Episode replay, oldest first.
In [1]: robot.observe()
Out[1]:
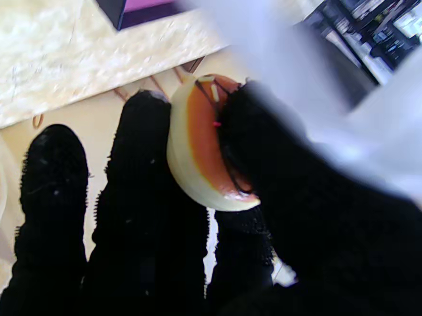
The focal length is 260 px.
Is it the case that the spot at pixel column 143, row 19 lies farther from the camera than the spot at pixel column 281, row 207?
yes

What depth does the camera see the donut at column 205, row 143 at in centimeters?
8.6 centimeters

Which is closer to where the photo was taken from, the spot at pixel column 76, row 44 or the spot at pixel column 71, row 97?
the spot at pixel column 76, row 44

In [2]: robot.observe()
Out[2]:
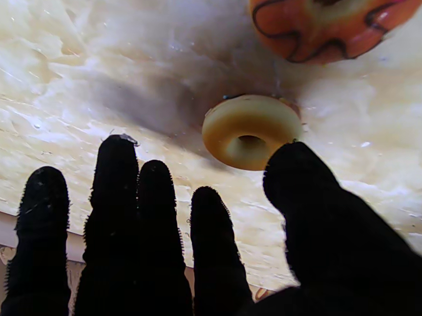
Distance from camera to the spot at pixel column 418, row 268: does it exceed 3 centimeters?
yes

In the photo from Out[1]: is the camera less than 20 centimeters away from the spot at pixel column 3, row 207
no

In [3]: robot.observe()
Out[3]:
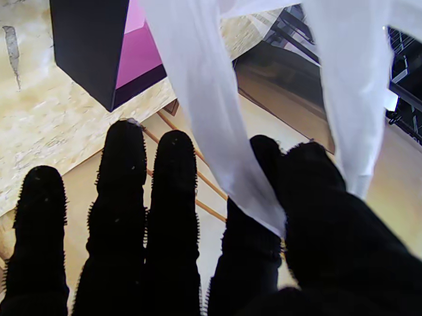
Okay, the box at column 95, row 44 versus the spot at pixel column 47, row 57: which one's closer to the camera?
the box at column 95, row 44

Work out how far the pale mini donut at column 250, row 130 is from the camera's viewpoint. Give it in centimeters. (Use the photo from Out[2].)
12.5 centimeters

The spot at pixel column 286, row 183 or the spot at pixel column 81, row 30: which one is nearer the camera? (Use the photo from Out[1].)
the spot at pixel column 286, row 183

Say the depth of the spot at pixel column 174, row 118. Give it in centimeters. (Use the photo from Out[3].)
62.8 centimeters

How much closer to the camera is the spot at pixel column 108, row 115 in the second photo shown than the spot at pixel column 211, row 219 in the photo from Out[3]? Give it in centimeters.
34.8 centimeters

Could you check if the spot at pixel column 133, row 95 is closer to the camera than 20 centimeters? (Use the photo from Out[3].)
no

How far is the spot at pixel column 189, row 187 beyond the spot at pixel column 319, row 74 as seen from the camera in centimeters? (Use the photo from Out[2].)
10.3 centimeters

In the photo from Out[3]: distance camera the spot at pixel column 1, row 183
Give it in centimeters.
28.6 centimeters

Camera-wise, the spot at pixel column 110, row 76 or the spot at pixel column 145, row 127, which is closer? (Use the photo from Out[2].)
the spot at pixel column 110, row 76

